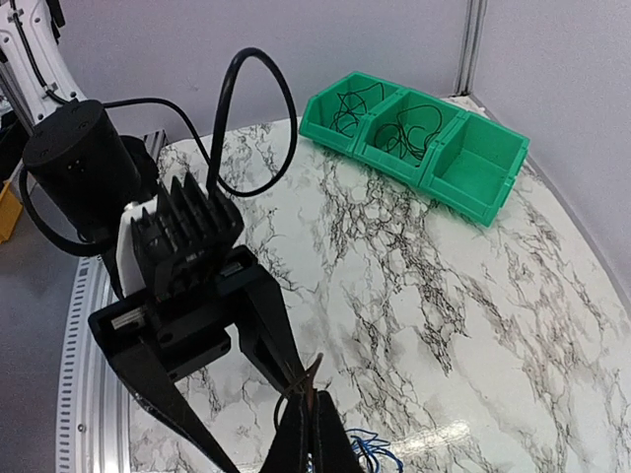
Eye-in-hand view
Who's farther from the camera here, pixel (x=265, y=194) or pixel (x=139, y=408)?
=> Pixel (x=265, y=194)
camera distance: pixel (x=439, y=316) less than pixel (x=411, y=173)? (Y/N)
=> Y
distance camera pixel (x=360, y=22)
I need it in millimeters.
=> 600 millimetres
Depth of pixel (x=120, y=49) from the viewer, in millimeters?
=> 547 millimetres
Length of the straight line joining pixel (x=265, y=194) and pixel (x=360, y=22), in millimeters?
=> 415 millimetres
